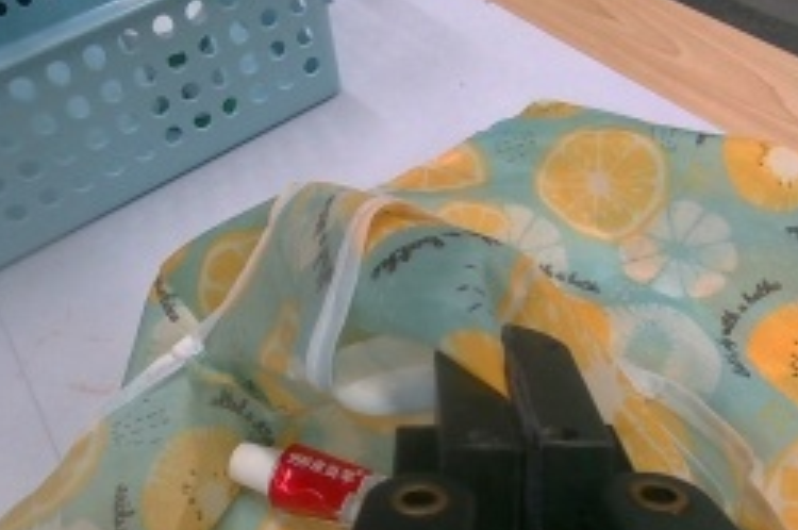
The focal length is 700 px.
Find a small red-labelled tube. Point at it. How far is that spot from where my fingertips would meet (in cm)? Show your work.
Where the fingertips would meet: pixel (487, 388), depth ≈ 11.2 cm
Small red-labelled tube: pixel (314, 483), depth ≈ 20.5 cm
Ahead = object depth - fingertip depth = 20.5 - 11.2 = 9.3 cm
Right of the fingertips ≈ -4.4 cm
Down from the fingertips ≈ 3.4 cm
Straight-line distance = sqrt(ahead^2 + right^2 + down^2) = sqrt(9.3^2 + (-4.4)^2 + 3.4^2) = 10.8 cm
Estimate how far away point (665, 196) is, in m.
0.269
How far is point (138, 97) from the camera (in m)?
0.289
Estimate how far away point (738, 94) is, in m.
0.355
